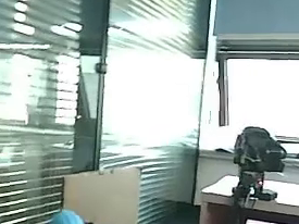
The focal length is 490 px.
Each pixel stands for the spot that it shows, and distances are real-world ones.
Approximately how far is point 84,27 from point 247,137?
1.601 ft

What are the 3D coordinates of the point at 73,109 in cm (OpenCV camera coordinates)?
(-19.1, -0.7, 122.6)

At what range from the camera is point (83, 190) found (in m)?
1.23

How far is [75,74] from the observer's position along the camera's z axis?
1232 millimetres

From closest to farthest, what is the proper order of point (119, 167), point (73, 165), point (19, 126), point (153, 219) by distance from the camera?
point (19, 126)
point (73, 165)
point (119, 167)
point (153, 219)

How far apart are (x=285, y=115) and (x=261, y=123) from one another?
107 mm

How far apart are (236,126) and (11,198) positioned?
4.714 feet

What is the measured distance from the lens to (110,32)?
1.38 m

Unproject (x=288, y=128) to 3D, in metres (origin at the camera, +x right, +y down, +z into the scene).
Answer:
(0.614, 0.077, 2.207)

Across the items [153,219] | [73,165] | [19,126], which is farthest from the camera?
[153,219]

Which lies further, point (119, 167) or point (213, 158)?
point (213, 158)

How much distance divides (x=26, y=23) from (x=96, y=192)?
482mm

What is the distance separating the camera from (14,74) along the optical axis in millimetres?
1026

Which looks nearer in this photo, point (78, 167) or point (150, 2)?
point (78, 167)

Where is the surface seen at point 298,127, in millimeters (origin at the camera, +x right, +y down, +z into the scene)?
(653, 72, 2195)

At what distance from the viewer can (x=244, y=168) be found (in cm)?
113.8

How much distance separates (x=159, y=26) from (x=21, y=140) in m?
0.77

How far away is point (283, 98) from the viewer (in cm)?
221.8

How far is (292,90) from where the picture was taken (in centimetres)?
220.3

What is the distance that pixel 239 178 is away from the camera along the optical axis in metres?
1.13

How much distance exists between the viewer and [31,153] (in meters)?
1.08

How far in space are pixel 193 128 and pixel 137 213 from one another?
0.62m
